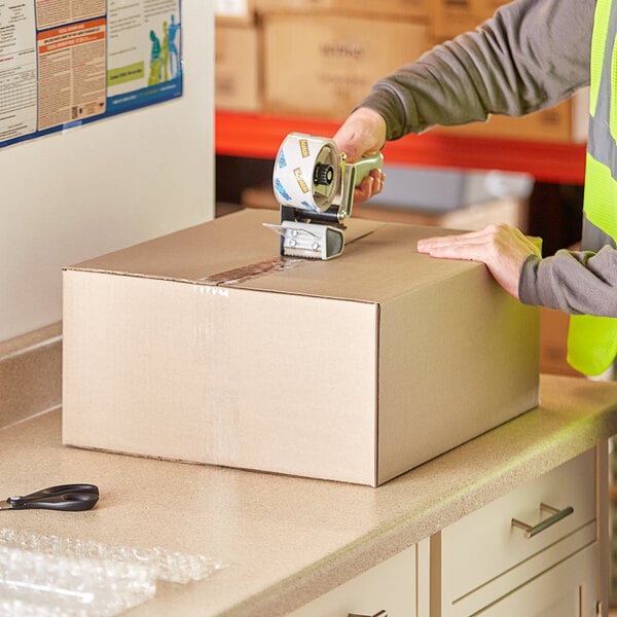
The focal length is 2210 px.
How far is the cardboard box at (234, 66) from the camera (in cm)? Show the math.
Opposite edges: (237, 25), (236, 110)
True size ≈ 21.2 cm
Size in pixels = sqrt((237 - 236)^2 + (110 - 25)^2) = 85 px
Depth = focal length * true size / size in pixels = 2210 * 21.2 / 85 = 551.2 cm
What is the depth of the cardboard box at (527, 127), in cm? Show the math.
Opposite edges: (435, 131), (588, 90)
True size ≈ 35.7 cm
Size in pixels = sqrt((588 - 435)^2 + (131 - 90)^2) = 158 px
Depth = focal length * true size / size in pixels = 2210 * 35.7 / 158 = 499.3 cm
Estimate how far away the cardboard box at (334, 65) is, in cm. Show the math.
Opposite edges: (262, 36), (428, 47)
True size ≈ 40.1 cm
Size in pixels = sqrt((428 - 262)^2 + (47 - 36)^2) = 166 px
Depth = focal length * true size / size in pixels = 2210 * 40.1 / 166 = 533.9 cm
